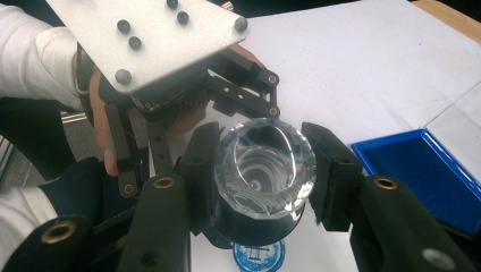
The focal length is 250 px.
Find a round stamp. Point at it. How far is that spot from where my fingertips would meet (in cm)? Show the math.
Where the fingertips would meet: at (259, 150), depth ≈ 11.2 cm
Round stamp: at (255, 258), depth ≈ 19.5 cm
Forward = object depth - fingertip depth = 19.5 - 11.2 = 8.3 cm
Right of the fingertips ≈ 0.4 cm
Down from the fingertips ≈ 9.1 cm
Straight-line distance = √(forward² + right² + down²) = √(8.3² + 0.4² + 9.1²) = 12.3 cm
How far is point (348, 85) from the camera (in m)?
0.322
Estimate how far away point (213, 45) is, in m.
0.103
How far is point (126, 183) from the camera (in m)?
0.143
